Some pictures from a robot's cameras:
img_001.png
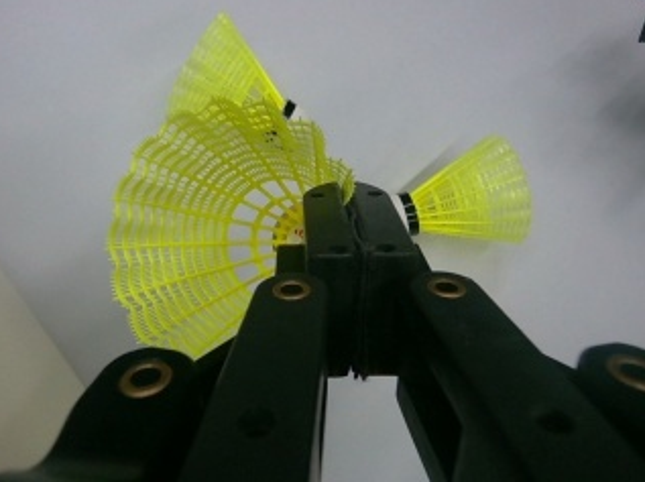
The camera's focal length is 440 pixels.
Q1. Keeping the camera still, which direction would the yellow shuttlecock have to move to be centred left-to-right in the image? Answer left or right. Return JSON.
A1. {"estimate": "left"}

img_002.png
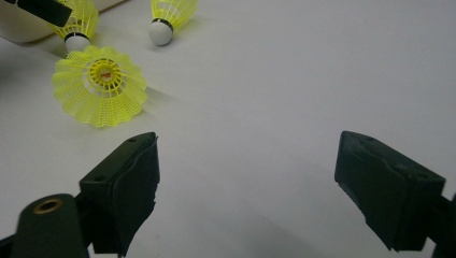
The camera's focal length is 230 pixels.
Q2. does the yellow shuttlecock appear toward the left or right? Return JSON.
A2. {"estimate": "left"}

